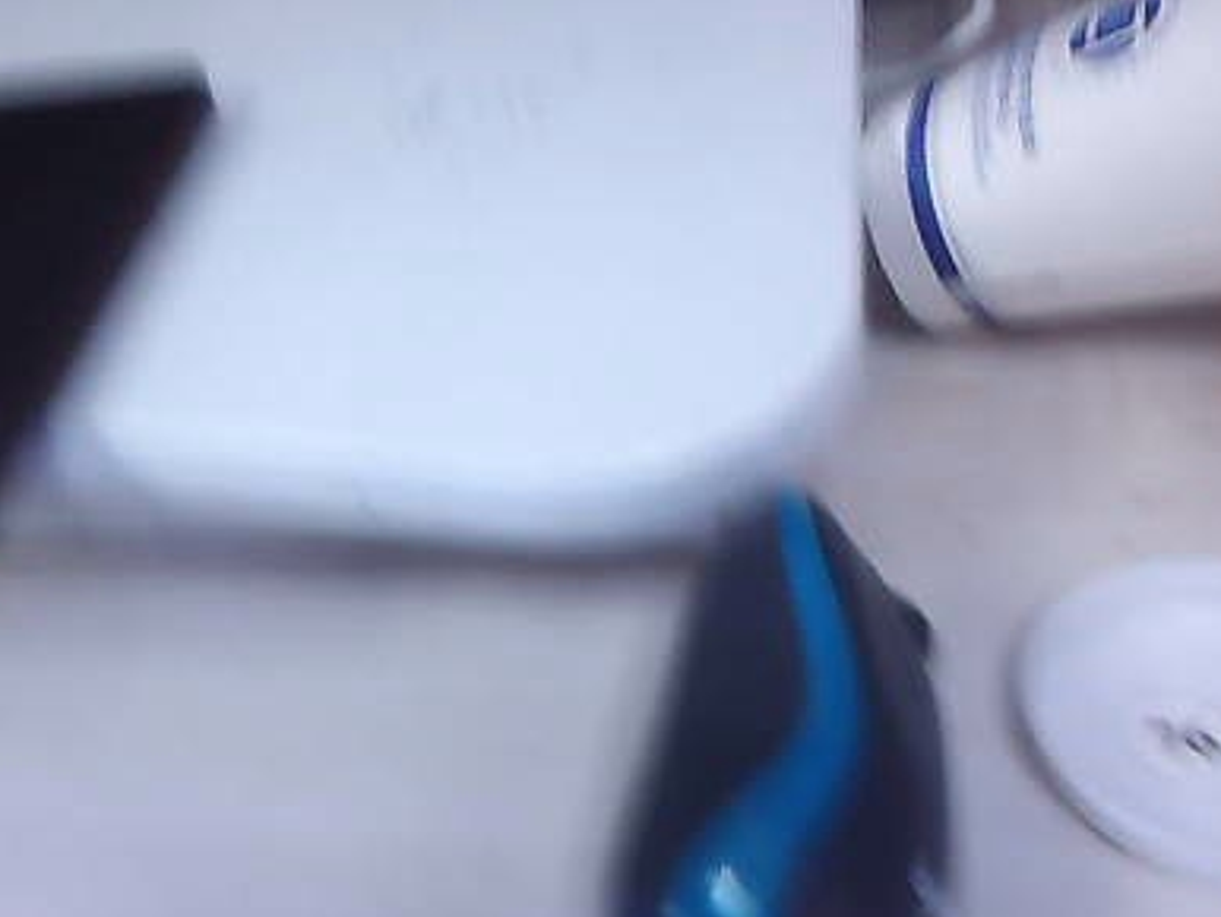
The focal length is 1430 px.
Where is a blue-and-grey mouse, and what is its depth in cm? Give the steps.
Pixel: (779, 874)
Endpoints: (646, 774), (945, 855)
Size in the image = √((945 − 646)² + (855 − 774)²) = 310 px
Real size ≈ 4.4 cm
Distance = focal length × real size / size in the image = 1430 × 4.4 / 310 = 20.3 cm
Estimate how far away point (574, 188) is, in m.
0.311
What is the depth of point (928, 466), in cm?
31.2
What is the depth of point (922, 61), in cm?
39.7
